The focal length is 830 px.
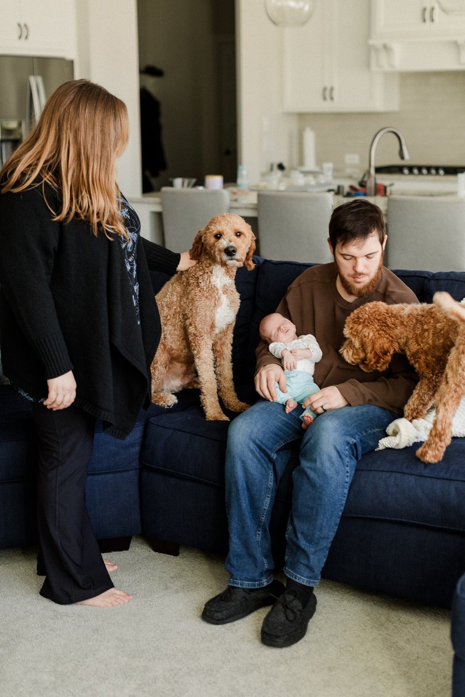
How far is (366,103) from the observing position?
6324mm

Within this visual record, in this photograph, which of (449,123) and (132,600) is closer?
(132,600)

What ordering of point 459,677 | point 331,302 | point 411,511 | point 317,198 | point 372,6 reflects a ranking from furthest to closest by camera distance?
1. point 372,6
2. point 317,198
3. point 331,302
4. point 411,511
5. point 459,677

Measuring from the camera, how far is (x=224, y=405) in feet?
8.51

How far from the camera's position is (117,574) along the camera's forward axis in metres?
2.37

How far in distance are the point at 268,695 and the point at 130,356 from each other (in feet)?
2.75

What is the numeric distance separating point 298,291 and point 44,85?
324 centimetres

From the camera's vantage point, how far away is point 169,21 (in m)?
7.70

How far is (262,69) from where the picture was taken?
640 cm

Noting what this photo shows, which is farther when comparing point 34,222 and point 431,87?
point 431,87

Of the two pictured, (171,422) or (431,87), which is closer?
(171,422)

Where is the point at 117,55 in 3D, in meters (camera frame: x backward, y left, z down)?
(-5.45, 0.76, -1.94)

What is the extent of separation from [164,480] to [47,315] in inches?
26.9

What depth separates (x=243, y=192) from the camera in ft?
15.7

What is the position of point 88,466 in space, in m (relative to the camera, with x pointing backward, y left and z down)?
(-2.23, 0.39, 0.32)

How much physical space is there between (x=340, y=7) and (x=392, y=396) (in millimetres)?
4834

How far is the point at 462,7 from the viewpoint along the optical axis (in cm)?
444

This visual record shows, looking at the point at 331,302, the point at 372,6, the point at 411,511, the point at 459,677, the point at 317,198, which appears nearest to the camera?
the point at 459,677

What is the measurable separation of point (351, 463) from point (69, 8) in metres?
4.19

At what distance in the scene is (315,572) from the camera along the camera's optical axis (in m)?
2.04

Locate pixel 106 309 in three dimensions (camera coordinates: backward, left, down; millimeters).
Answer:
(-1964, 299, -93)

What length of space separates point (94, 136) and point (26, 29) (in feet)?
11.5

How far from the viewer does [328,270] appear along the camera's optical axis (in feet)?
7.96
